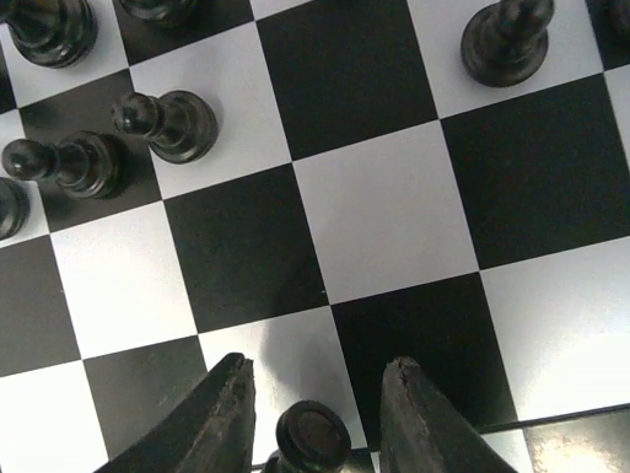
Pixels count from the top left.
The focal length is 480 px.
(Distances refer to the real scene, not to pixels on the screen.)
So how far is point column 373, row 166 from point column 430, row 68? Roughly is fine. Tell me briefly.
0.02 metres
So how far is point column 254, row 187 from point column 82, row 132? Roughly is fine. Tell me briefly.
approx 0.04 metres
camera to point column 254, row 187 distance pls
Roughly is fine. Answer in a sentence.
The depth is 0.10 metres.
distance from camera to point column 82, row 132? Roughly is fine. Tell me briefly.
Looks like 0.11 metres.
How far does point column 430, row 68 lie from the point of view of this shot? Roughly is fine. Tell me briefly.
0.09 metres, roughly.
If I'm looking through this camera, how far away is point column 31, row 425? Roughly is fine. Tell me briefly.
0.12 metres or so.
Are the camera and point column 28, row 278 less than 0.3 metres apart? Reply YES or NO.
YES
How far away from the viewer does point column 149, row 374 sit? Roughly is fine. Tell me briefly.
0.11 metres or so.
